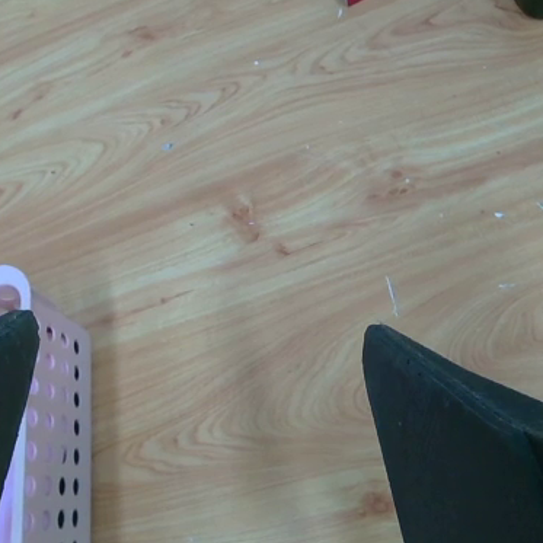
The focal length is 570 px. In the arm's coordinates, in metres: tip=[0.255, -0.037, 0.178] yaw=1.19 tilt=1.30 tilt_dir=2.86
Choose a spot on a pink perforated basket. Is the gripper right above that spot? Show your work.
Pink perforated basket: at (57, 446)
Going straight down, the gripper lands at: (300, 421)
Gap right in the picture ≈ -0.113 m
Gap up in the picture ≈ -0.017 m
Picture right, in the arm's axes = (cos(yaw), sin(yaw)) = (cos(1.19), sin(1.19)) = (0.372, 0.928)
Picture up, in the arm's axes = (-sin(yaw), cos(yaw)) = (-0.928, 0.372)
Move = gap right × picture right + gap up × picture up = -0.113 × (0.372, 0.928) + (-0.017) × (-0.928, 0.372) = (-0.026, -0.111) m
Target = tip + move = (0.255, -0.037) + (-0.026, -0.111) = (0.229, -0.148) m
Length of the move = √((-0.026)² + (-0.111)²) = 0.114 m
Lined up (within 0.02 m)? 0.114 ≥ 0.02, so no
